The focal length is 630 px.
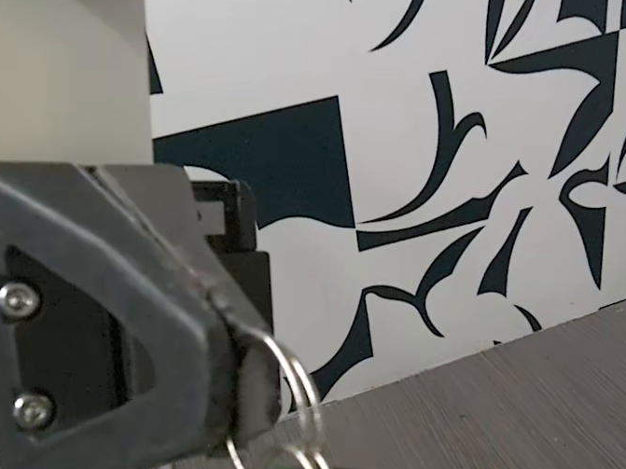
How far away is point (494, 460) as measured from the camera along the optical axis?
0.565 meters

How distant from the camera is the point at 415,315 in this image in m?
0.770

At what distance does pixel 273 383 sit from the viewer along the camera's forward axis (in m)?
0.089

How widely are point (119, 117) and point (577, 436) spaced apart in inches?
21.45

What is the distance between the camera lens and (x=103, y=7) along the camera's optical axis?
159mm

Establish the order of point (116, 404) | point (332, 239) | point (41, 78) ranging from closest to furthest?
point (116, 404) → point (41, 78) → point (332, 239)

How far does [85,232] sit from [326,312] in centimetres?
63.3

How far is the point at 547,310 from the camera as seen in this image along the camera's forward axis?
0.817 m

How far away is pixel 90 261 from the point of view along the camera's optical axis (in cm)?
11.0

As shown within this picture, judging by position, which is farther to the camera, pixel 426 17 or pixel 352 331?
pixel 352 331

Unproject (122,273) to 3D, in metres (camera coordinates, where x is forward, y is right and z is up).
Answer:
(0.104, -0.030, -0.007)

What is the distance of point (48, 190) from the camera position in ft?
0.416

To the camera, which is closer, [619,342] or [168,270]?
[168,270]

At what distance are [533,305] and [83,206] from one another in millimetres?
769

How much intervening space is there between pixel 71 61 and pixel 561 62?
656 millimetres

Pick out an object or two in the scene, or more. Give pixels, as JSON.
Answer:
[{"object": "small silver split ring", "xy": [296, 377]}]

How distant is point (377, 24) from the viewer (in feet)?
2.121

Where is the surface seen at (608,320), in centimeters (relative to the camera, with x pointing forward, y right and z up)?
(73.0, 36.1, -10.0)
